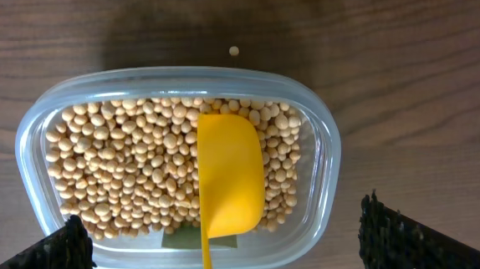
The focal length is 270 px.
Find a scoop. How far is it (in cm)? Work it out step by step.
Pixel: (230, 168)
Edges: (200, 201), (264, 198)
Size in the image = √((264 − 200)² + (201 − 198)²) = 64 px
Real size ≈ 3.3 cm
Depth = focal length × real size ÷ size in the image = 270 × 3.3 ÷ 64 = 13.9 cm
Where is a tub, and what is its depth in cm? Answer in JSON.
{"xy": [33, 130], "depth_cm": 12.9}
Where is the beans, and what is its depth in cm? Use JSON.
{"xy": [135, 171], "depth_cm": 15.6}
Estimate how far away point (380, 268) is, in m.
0.083
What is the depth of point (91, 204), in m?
0.158
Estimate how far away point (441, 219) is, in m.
0.244
